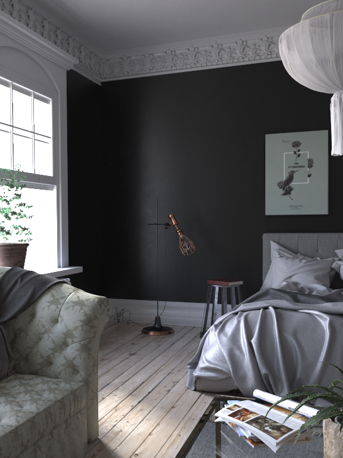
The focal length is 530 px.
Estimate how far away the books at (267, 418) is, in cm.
222.5
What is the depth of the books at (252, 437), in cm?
222.0
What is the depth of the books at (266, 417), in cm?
214.8
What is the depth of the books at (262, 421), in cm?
220.5
